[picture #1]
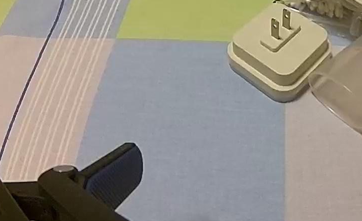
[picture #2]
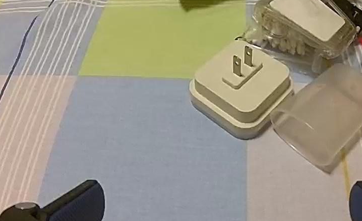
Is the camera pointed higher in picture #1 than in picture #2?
no
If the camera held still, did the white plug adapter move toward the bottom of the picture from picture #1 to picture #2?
yes
